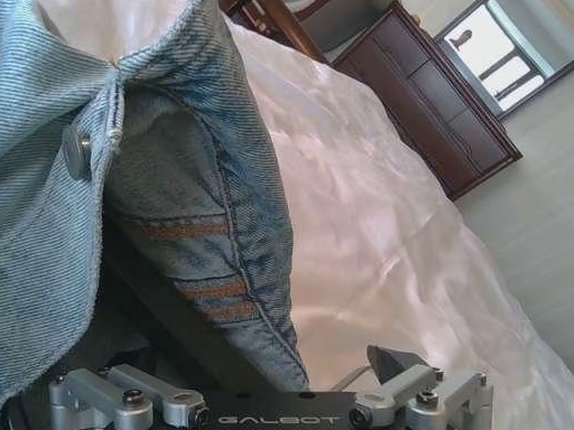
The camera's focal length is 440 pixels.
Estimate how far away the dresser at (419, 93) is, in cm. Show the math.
True span: about 113.0 cm
Opposite edges: (364, 31), (491, 175)
Span in pixels = sqrt((491 - 364)^2 + (175 - 31)^2) = 192 px
Depth = focal length * true span / span in pixels = 440 * 113.0 / 192 = 259.0 cm
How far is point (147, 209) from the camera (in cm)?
18.3
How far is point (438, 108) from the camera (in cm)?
251.2
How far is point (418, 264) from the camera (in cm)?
63.1
